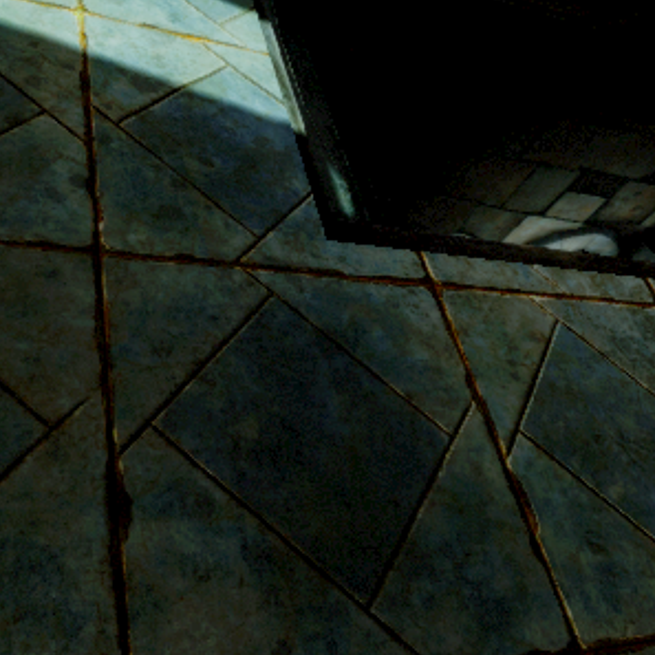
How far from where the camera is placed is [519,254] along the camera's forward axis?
2403 mm

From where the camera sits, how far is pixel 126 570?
3.99 ft

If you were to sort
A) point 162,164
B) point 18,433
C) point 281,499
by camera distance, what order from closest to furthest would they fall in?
point 18,433
point 281,499
point 162,164

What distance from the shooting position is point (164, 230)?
1688mm

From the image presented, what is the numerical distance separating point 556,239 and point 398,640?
5.50 meters

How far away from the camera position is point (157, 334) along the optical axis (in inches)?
59.6

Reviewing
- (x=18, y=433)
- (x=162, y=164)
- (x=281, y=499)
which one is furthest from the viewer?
(x=162, y=164)

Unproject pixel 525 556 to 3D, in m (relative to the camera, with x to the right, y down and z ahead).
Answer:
(0.42, 0.50, 1.64)

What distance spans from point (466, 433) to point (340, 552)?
492 mm

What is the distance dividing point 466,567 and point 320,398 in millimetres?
461

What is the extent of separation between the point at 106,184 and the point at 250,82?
2.40 feet

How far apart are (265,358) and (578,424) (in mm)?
890

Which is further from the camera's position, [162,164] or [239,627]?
[162,164]

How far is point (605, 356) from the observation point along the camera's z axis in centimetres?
220

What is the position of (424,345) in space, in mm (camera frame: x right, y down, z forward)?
(236, 40, 1878)

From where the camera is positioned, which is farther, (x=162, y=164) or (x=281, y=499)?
(x=162, y=164)

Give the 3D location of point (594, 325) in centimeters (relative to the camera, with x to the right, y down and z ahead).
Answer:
(79, -2, 227)

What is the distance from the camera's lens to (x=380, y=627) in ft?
4.55

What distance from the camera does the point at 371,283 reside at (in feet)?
6.30

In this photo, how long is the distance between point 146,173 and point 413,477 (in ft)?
3.26

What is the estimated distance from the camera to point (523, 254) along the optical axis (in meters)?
2.42

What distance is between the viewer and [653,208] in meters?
6.41
